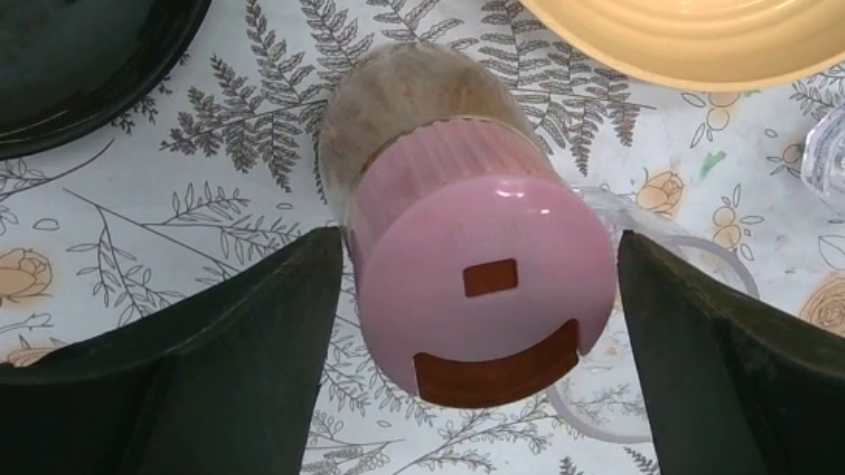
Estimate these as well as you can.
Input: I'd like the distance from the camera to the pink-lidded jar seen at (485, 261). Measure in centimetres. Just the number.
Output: 11.4
